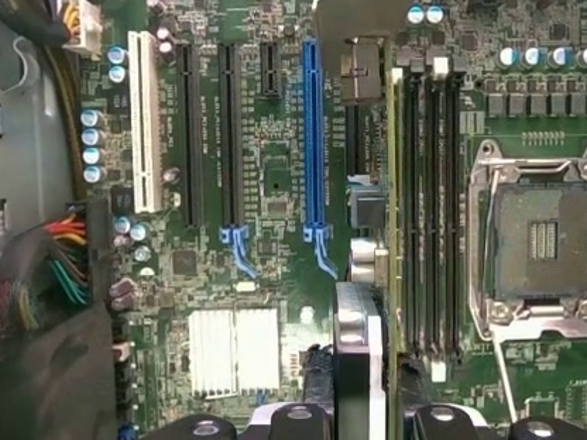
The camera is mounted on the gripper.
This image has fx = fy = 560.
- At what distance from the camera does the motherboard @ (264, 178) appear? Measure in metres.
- 0.279 metres
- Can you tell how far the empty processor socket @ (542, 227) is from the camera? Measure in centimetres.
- 27.4 centimetres
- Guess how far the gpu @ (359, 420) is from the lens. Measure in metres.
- 0.132 metres
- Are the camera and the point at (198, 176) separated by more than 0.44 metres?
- no
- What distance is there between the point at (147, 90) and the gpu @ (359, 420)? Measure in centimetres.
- 19.4 centimetres
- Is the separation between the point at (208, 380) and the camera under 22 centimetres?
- no
